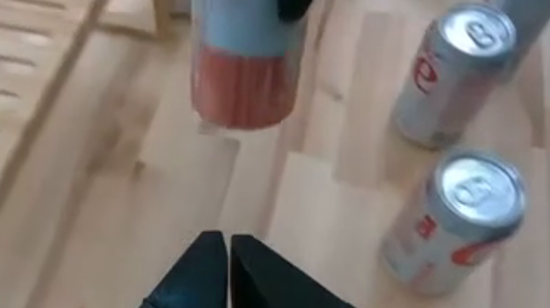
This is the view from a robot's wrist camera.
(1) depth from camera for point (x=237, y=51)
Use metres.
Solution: 0.295
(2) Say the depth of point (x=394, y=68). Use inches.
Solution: 22.7
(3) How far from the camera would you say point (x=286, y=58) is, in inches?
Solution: 12.1
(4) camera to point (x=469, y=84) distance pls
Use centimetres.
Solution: 44.8
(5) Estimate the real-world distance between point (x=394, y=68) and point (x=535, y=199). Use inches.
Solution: 6.8
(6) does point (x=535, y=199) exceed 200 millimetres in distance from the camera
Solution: Yes
